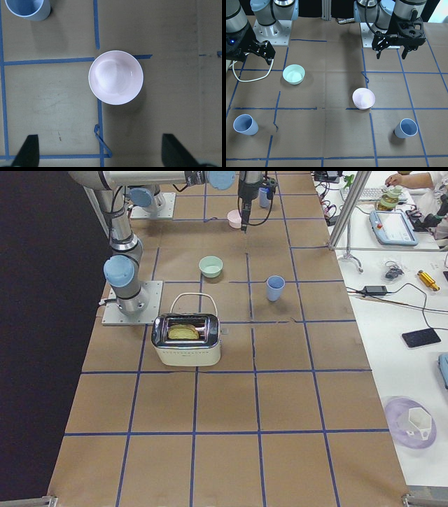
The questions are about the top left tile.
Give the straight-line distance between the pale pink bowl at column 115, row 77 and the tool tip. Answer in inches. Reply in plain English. It's 12.9 in.
